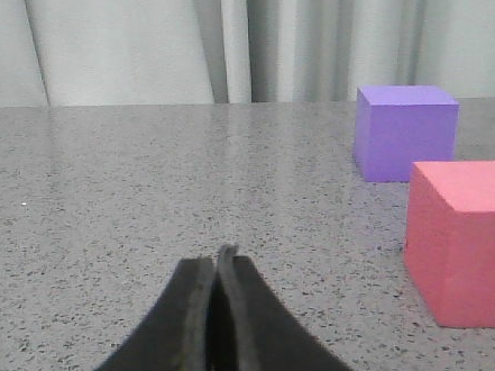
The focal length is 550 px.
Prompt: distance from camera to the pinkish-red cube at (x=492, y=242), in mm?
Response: 237

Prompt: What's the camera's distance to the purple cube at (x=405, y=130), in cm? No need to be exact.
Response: 40

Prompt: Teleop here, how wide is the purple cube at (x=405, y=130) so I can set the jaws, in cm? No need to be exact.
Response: 7

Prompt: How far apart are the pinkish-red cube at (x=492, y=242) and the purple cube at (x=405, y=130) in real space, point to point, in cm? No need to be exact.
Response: 17

